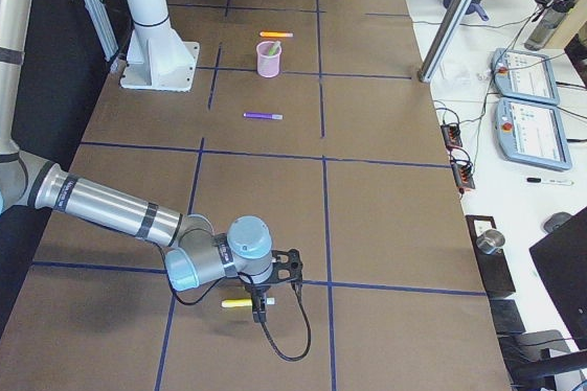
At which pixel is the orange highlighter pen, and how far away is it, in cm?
(264, 33), 159.9 cm
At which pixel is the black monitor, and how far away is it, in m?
(559, 257), 0.915 m
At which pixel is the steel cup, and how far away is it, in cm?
(489, 240), 108.3 cm
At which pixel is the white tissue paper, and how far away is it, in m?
(449, 69), 1.625 m
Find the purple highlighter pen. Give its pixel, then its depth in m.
(273, 116), 1.336 m
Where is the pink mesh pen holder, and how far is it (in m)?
(269, 67), 1.439 m
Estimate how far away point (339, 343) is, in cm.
92.8
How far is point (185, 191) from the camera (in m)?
1.167
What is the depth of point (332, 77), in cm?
145.3
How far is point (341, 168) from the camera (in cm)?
121.9
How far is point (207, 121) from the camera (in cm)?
132.9
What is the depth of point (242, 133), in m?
1.302
